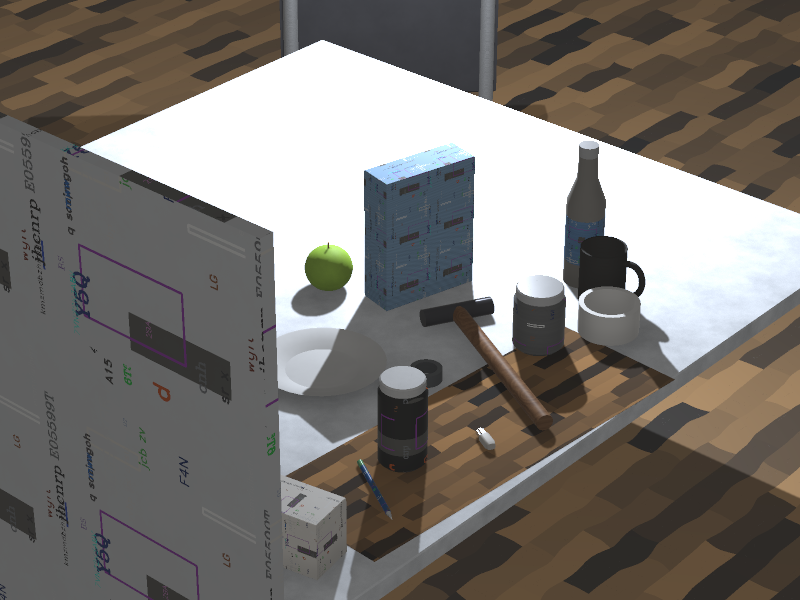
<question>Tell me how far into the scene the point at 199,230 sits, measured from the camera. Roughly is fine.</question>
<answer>about 2.4 m</answer>
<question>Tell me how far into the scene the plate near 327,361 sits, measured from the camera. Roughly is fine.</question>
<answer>about 3.2 m</answer>
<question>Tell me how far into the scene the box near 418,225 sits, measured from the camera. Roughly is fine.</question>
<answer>about 3.3 m</answer>
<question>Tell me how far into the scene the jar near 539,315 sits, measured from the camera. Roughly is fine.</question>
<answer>about 3.2 m</answer>
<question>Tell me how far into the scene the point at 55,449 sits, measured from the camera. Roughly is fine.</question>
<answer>about 2.8 m</answer>
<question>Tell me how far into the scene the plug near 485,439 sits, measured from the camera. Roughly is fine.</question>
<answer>about 3.0 m</answer>
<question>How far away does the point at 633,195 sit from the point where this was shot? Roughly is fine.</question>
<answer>about 3.6 m</answer>
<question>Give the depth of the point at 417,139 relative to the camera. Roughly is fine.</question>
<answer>about 3.8 m</answer>
